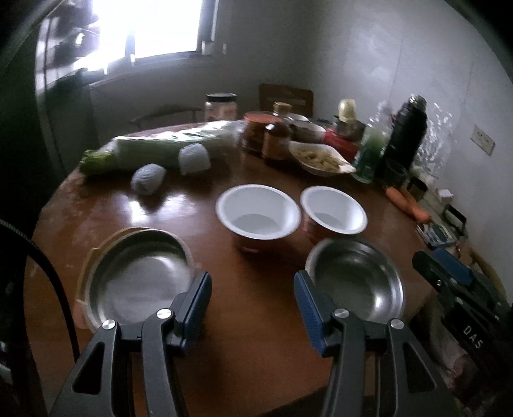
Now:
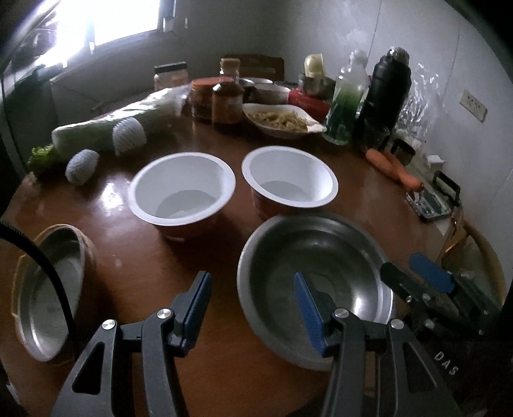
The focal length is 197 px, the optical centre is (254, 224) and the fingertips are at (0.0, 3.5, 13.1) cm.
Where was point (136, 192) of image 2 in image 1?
[224, 210]
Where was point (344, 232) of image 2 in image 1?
[370, 253]
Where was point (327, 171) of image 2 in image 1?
[359, 207]
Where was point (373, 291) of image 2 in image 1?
[388, 296]
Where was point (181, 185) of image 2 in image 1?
[252, 209]
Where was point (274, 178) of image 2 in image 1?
[321, 210]
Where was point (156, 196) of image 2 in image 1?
[234, 215]
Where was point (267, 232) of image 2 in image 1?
[323, 249]
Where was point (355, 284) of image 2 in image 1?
[376, 291]
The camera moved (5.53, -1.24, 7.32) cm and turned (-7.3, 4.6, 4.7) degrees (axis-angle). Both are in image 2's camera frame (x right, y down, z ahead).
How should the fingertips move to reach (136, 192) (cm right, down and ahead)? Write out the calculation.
Same point in image 1: (224, 210)
Lens distortion: too large to triangulate
Depth by eye ≈ 17.1 cm
Right of the camera ≈ -11.8 cm
Down from the camera ≈ -3.2 cm
Offset = (right, down, depth) - fingertips = (-11.8, -3.2, 17.1) - (0.0, 3.5, 13.1) = (-11.8, -6.7, 4.0) cm
Between the fingers? no
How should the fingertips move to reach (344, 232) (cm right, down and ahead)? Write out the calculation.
Same point in image 1: (370, 253)
Lens distortion: too large to triangulate
Depth by eye ≈ 18.6 cm
Right of the camera ≈ 9.1 cm
Down from the camera ≈ 0.8 cm
Offset = (right, down, depth) - fingertips = (9.1, 0.8, 18.6) - (0.0, 3.5, 13.1) = (9.1, -2.7, 5.5) cm
Between the fingers? no
